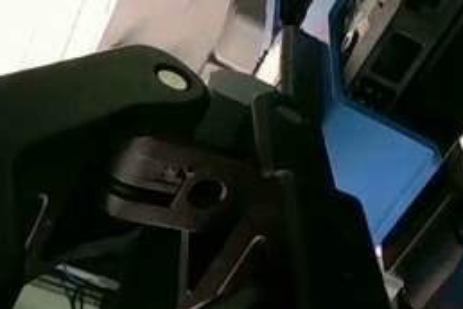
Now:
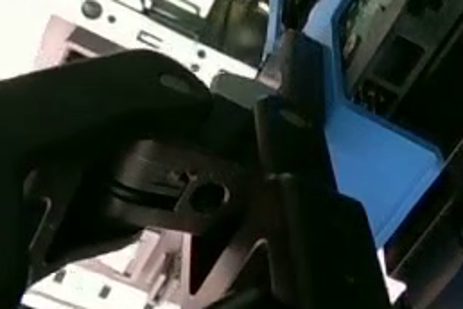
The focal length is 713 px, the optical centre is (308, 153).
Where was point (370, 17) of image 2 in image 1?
moved
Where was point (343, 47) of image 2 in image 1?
moved
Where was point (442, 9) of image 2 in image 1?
moved
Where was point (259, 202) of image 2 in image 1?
on the gripper
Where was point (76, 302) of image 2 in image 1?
hidden
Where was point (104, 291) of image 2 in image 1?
hidden
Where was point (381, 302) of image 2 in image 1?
on the gripper
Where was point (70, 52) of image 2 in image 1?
out of view
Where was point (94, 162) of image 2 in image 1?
on the gripper
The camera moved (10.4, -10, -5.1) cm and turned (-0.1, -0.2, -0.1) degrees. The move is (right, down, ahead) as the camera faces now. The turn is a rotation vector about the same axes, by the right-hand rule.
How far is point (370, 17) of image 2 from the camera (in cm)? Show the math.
Same point in image 1: it moved, so can't triangulate
Estimated depth: about 14.5 cm
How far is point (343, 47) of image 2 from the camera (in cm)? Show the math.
Same point in image 1: it moved, so can't triangulate
Estimated depth: about 15.1 cm
